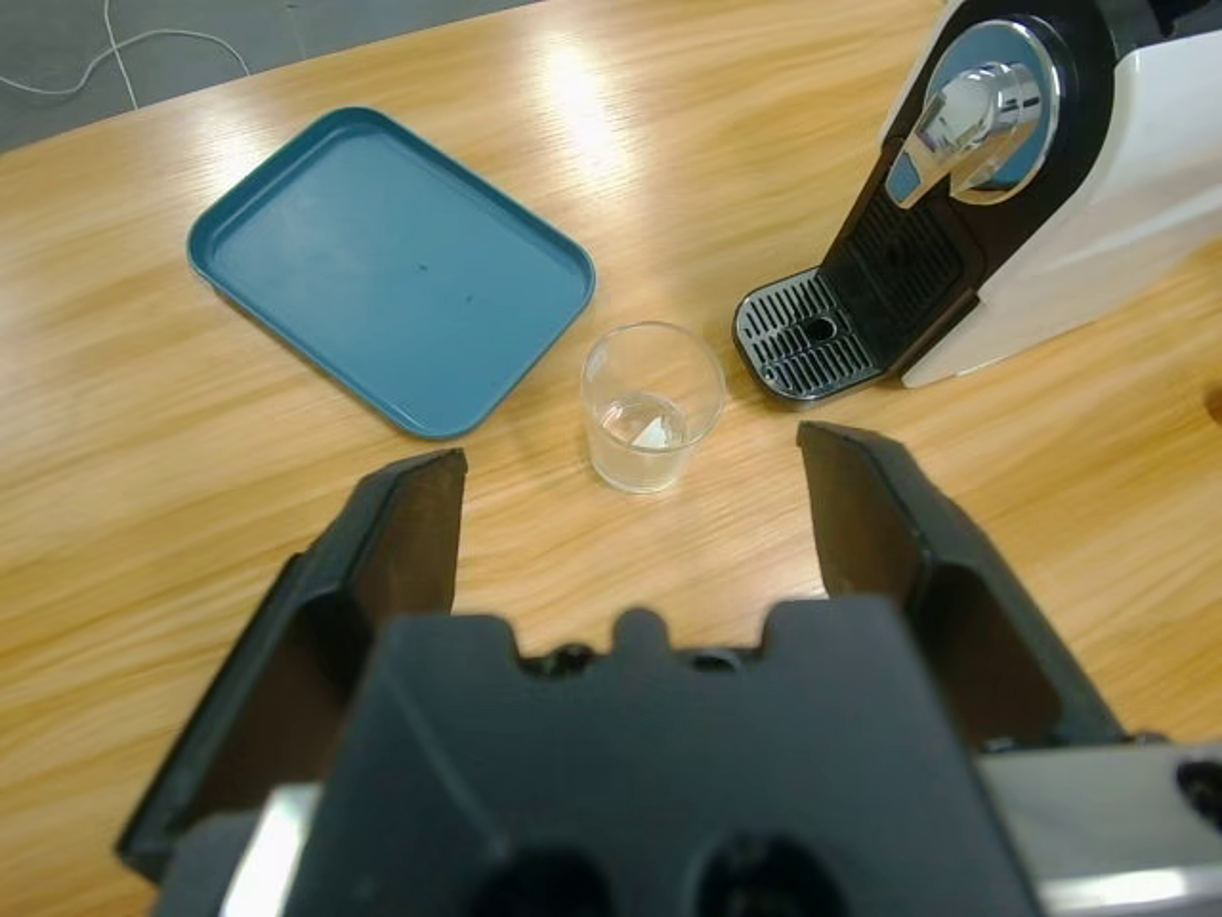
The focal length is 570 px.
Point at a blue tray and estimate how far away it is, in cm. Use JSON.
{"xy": [379, 256], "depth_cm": 38.2}
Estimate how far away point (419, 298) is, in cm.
37.4
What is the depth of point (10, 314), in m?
0.355
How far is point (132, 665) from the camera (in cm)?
30.4
